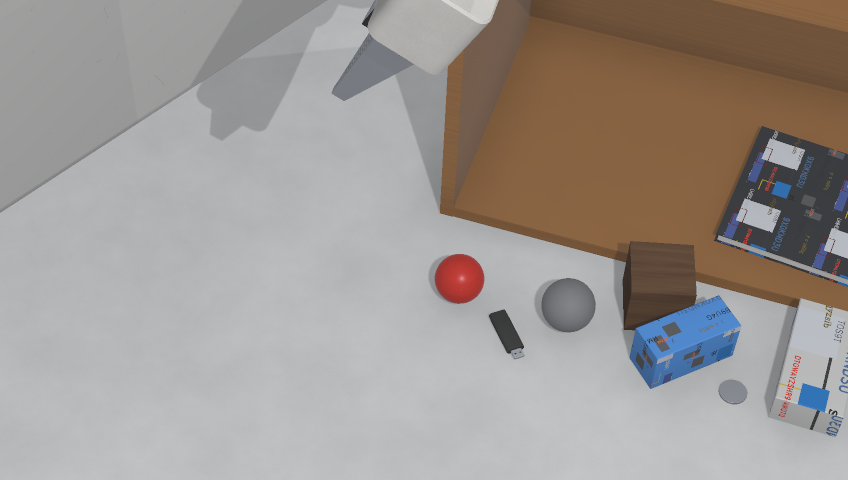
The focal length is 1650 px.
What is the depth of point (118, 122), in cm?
138.8
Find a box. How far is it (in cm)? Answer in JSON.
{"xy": [814, 370], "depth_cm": 115.7}
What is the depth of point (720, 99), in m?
1.342
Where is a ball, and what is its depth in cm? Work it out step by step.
Position in the image: (459, 278)
Edges: (435, 279), (484, 279)
Apparent size = 484 − 435 = 49 px
Physical size ≈ 3.6 cm
Depth = focal length × physical size ÷ apparent size = 1650 × 3.6 ÷ 49 = 121.2 cm
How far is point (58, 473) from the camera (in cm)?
111.8
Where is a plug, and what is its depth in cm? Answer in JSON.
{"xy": [507, 333], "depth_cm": 119.5}
